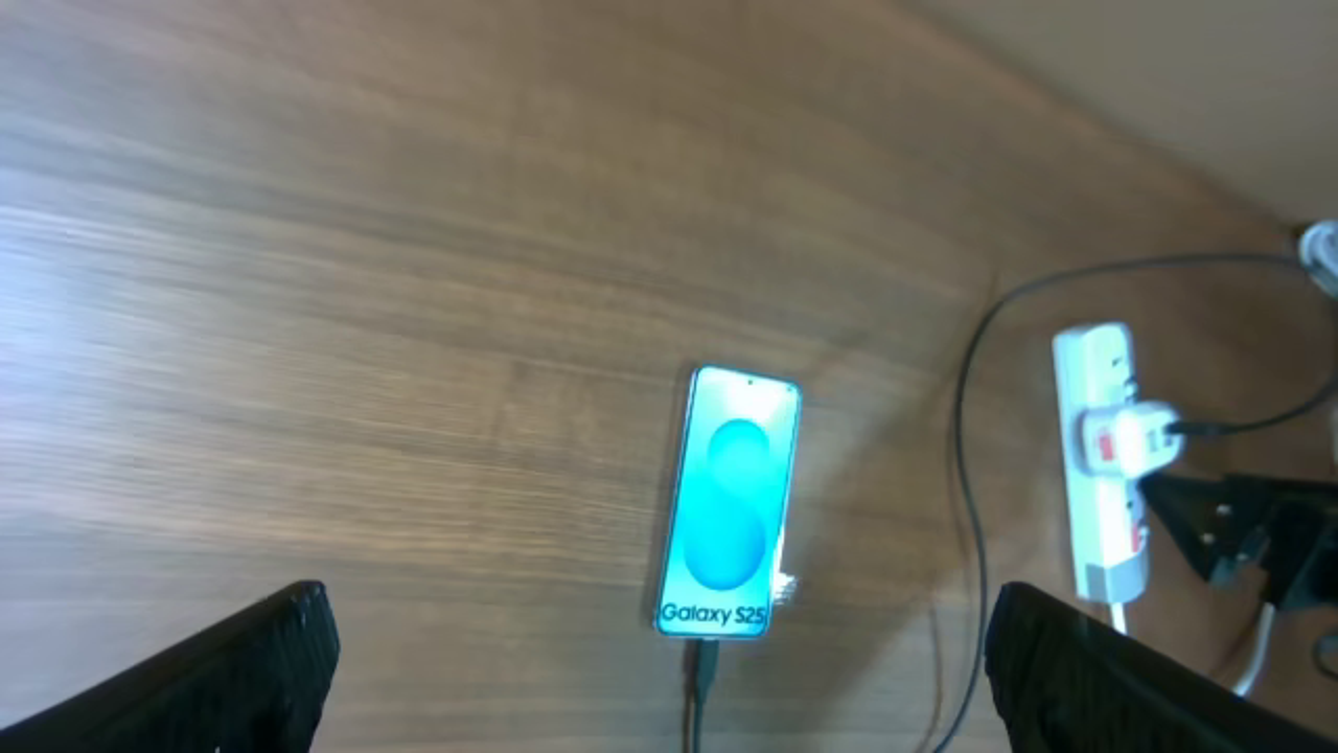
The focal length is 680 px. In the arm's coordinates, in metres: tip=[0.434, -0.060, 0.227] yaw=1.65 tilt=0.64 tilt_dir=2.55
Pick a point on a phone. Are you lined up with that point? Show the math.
Phone: pixel (741, 425)
Where the gripper would land if lowered straight down: (450, 463)
Offset right in the picture: about 0.152 m
Offset up in the picture: about 0.016 m
Picture right, in the arm's axes = (cos(yaw), sin(yaw)) = (cos(1.65), sin(1.65)) = (-0.079, 0.997)
Picture up, in the arm's axes = (-sin(yaw), cos(yaw)) = (-0.997, -0.079)
Move = offset right * picture right + offset up * picture up = 0.152 * (-0.079, 0.997) + 0.016 * (-0.997, -0.079) = (-0.028, 0.150) m
Target = tip + move = (0.434, -0.060) + (-0.028, 0.150) = (0.406, 0.090) m
Distance to move = sqrt((-0.028)^2 + 0.150^2) = 0.153 m
Lined up (within 0.02 m)? 0.153 >= 0.02, so no
